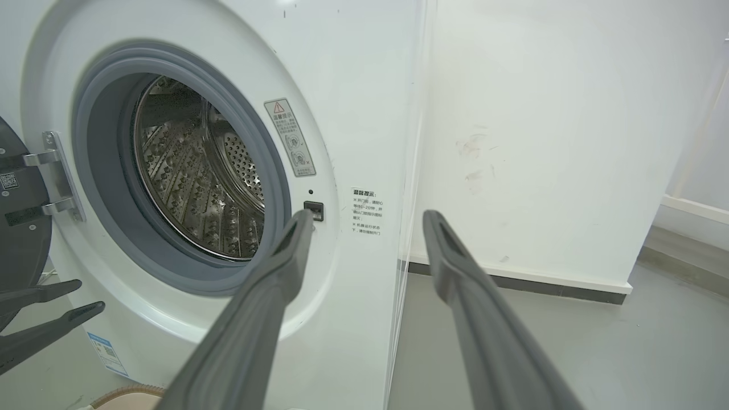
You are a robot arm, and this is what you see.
larger camera distance point (658, 366) or point (328, 147): Point (658, 366).
point (660, 231) to point (552, 218) dist: 83.9 cm.
nearer to lens (point (671, 266) / point (373, 373)): Point (373, 373).
range to point (660, 231): 117.5 cm.
depth at point (552, 218): 82.0 cm.
point (660, 365) depth value: 65.7 cm.
